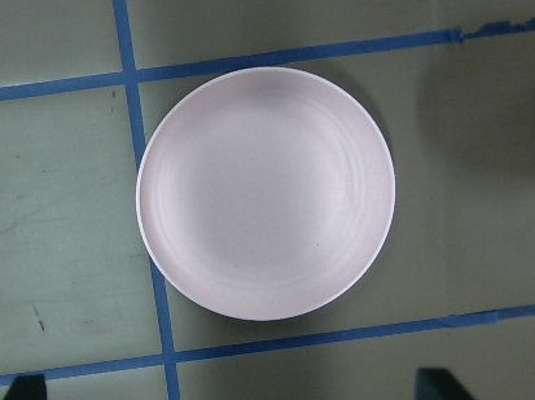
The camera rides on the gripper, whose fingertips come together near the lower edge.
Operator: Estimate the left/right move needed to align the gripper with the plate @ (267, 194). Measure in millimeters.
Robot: 58 mm to the right
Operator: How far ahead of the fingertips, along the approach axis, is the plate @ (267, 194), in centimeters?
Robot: 32.5 cm
